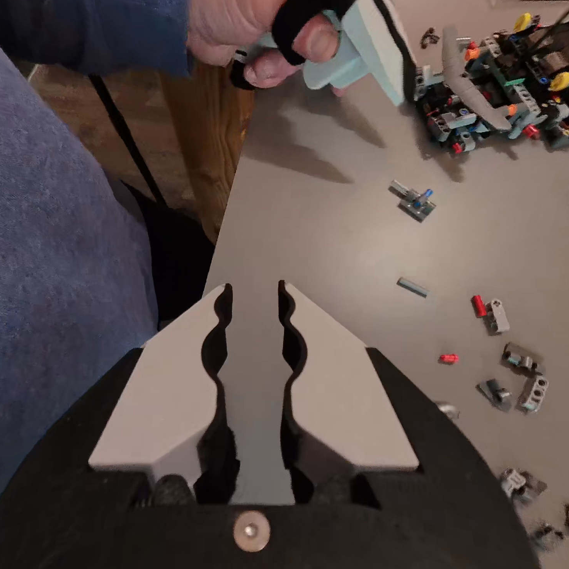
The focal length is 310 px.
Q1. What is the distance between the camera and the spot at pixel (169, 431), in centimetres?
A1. Approx. 6.4 cm

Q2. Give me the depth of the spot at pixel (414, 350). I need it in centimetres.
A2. Approx. 22.7 cm

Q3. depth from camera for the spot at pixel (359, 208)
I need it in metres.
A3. Approx. 0.270 m

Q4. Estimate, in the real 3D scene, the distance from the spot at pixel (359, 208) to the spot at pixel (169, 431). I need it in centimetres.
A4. Approx. 24.1 cm

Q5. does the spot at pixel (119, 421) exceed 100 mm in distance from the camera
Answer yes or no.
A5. No

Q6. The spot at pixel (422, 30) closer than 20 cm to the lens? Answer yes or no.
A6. No

